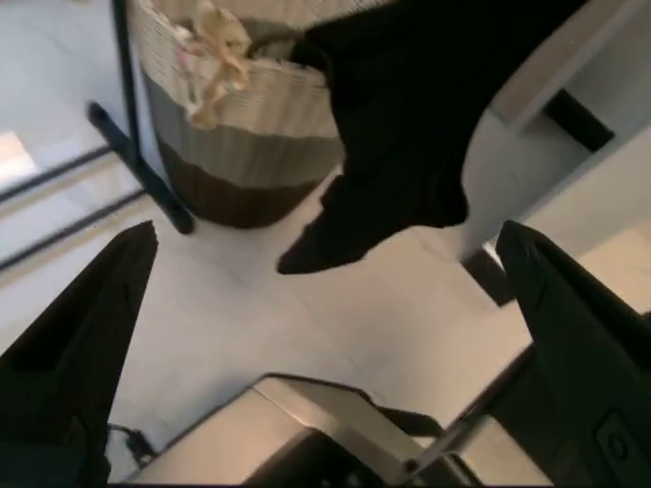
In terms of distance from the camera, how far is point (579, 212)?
1019mm

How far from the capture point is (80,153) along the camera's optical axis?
1017 millimetres

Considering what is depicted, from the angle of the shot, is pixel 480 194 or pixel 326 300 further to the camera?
pixel 480 194

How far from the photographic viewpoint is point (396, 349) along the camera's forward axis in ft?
3.512

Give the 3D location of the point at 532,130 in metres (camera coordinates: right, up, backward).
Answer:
(0.730, 0.402, -1.643)

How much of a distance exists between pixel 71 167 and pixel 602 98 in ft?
5.891

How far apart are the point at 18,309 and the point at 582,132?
74.31 inches

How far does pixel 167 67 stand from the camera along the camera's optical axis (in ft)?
2.294

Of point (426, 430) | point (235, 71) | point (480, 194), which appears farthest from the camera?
point (480, 194)

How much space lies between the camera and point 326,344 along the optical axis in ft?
3.335

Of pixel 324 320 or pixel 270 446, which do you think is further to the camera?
pixel 324 320

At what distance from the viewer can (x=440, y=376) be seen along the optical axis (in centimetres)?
107.2

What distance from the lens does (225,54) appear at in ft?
1.944

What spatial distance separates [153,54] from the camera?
715mm

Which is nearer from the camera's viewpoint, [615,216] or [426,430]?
[426,430]

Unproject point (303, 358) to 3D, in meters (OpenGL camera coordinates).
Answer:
(-0.053, -0.256, -0.982)

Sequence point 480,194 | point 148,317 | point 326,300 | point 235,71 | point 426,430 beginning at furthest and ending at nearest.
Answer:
1. point 480,194
2. point 326,300
3. point 148,317
4. point 426,430
5. point 235,71

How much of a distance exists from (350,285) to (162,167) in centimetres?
54.4

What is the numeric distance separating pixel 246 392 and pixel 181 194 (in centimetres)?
54.2

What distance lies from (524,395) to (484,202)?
106.5cm

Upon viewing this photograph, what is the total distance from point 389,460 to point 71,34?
4.380 ft

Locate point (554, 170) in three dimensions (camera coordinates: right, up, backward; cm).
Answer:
(76.7, 24.9, -156.8)

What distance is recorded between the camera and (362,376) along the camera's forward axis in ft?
3.310
